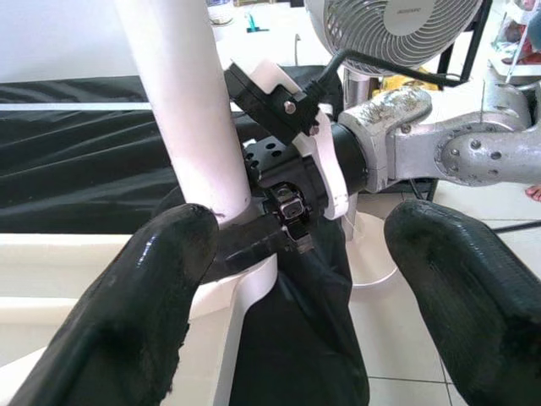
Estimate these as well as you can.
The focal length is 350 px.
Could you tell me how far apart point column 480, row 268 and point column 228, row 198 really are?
7.0 inches
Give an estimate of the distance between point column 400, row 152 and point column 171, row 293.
7.7 inches
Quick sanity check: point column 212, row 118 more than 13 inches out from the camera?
No
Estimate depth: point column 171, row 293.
2.8 inches
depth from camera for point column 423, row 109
8.6 inches
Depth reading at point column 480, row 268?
2.5 inches
